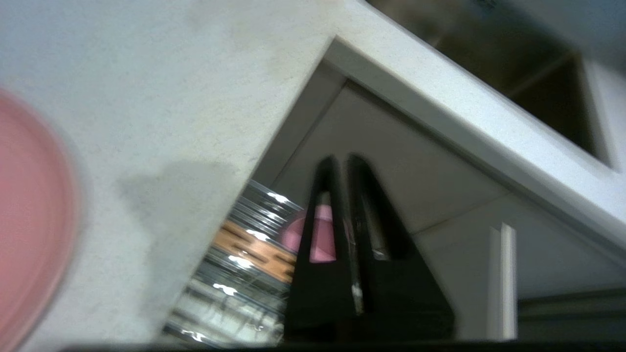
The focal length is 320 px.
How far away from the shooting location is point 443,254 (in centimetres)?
71.3

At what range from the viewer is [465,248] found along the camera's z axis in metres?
0.662

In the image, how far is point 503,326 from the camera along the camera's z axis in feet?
1.333

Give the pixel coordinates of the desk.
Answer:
(170,98)

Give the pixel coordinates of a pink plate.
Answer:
[30, 220]
